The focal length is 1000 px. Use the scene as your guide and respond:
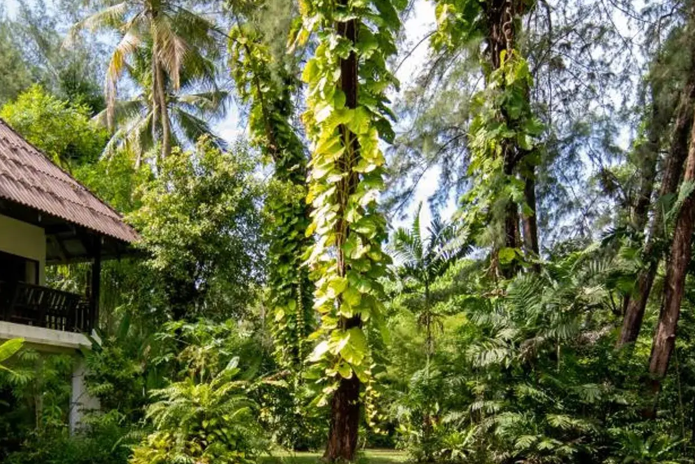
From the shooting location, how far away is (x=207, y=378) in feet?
39.2

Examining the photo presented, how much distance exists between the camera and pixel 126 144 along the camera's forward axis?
25830 millimetres

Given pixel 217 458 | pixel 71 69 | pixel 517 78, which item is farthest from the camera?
pixel 71 69

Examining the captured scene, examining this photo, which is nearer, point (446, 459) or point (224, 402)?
point (224, 402)

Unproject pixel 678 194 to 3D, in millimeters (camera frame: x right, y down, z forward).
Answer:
(4316, -539, 13586)

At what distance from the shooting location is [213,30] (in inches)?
991

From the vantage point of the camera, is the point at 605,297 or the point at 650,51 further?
the point at 650,51

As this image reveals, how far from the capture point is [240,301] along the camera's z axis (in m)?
19.6

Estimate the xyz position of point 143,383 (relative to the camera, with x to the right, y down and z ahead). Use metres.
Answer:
(-3.10, 2.27, 15.27)

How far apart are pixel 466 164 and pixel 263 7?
4941 mm

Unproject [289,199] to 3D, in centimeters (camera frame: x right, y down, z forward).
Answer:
(-97, -56, 1660)

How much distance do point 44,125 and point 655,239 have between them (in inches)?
634

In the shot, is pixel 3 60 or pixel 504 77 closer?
pixel 504 77

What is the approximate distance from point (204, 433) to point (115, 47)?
20183 millimetres

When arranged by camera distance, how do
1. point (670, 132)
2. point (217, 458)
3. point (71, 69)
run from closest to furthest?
1. point (217, 458)
2. point (670, 132)
3. point (71, 69)

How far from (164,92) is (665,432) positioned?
1523cm

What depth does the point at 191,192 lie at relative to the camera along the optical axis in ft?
60.2

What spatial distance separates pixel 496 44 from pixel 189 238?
21.6ft

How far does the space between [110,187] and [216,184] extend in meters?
6.97

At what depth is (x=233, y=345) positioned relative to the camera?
14845 millimetres

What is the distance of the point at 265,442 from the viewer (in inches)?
421

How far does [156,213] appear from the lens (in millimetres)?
18267

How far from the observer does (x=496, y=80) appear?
14898 millimetres
